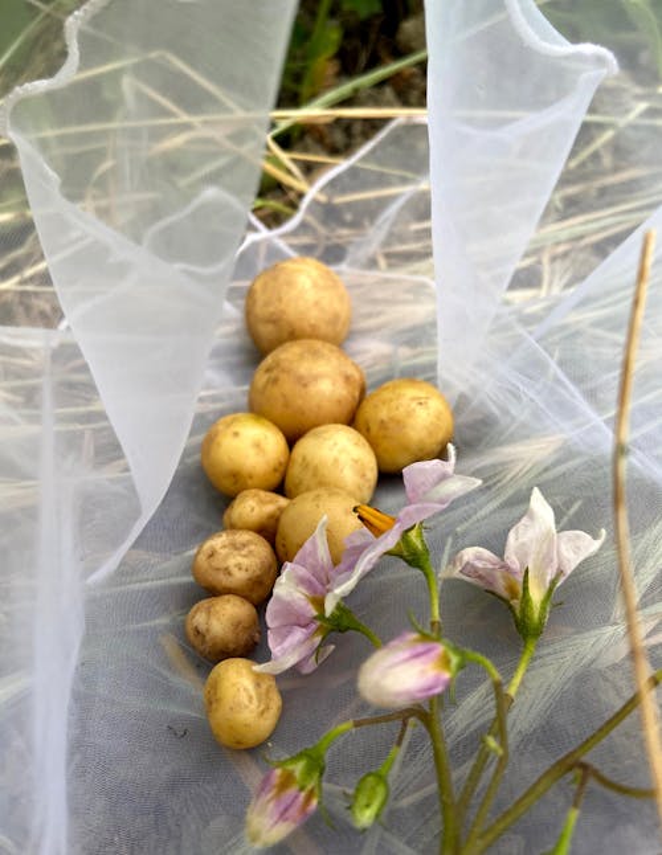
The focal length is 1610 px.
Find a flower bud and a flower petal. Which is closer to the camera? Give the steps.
Flower bud: at (407, 671), depth ≈ 23.6 cm
Flower petal: at (535, 545), depth ≈ 27.5 cm
Depths: 23.6 < 27.5
Answer: flower bud
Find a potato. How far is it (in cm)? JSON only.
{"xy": [306, 387], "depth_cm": 33.9}
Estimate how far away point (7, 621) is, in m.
0.300
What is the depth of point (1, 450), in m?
0.316
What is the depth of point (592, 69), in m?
0.318
